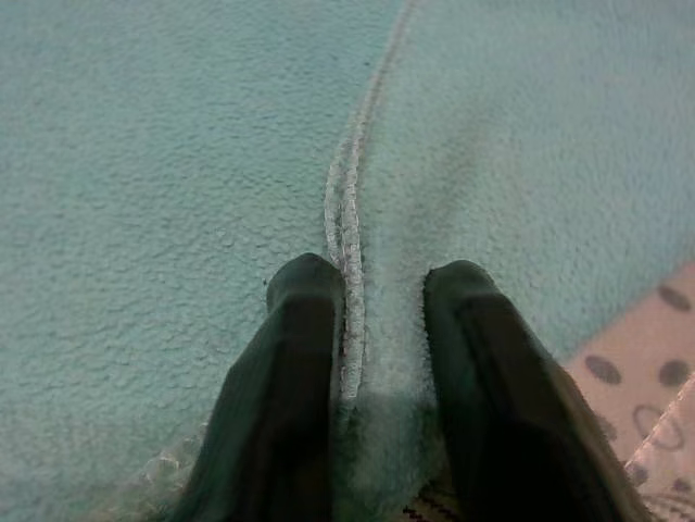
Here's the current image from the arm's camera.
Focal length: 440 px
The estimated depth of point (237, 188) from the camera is 11 cm.
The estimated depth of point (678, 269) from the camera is 11 cm.
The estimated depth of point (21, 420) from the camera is 9 cm.
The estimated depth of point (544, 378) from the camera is 6 cm.
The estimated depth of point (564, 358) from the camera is 10 cm.
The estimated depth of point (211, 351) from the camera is 9 cm.
